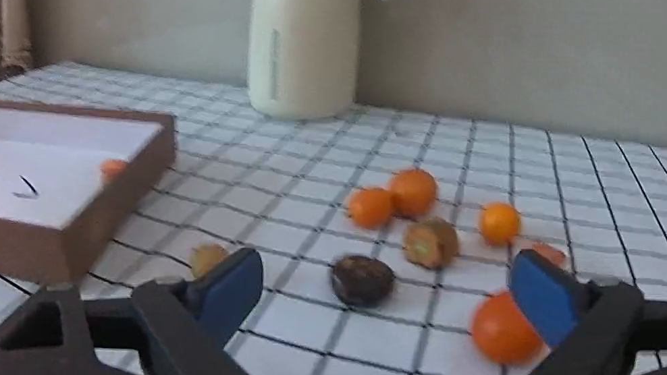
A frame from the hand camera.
what's the real distance the cream jug seen at (x=305, y=16) to the dark round fruit seen at (x=362, y=279)
Measure in cm.
34.8 cm.
what's the real distance the bigger orange seen at (x=504, y=329) to the cut brownish fruit seen at (x=431, y=241)
Measure in cm.
9.7 cm.
how wide the cut brownish fruit seen at (x=431, y=241) is (cm)?
3.8 cm.
Looking at the picture, what's the actual width of the dark round fruit seen at (x=362, y=279) (cm)?
3.8 cm.
